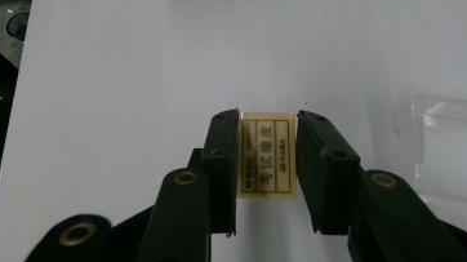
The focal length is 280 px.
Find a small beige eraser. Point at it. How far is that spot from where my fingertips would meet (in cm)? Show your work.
Where the fingertips would meet: pixel (261, 133), depth ≈ 11.2 cm
Small beige eraser: pixel (267, 172), depth ≈ 9.4 cm
Forward = object depth - fingertip depth = 9.4 - 11.2 = -1.8 cm
Right of the fingertips ≈ 0.1 cm
Down from the fingertips ≈ 1.2 cm
Distance = √(forward² + right² + down²) = √((-1.8)² + 0.1² + 1.2²) = 2.2 cm
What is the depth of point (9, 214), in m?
0.139
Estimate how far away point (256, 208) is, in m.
0.133
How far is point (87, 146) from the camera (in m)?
0.147
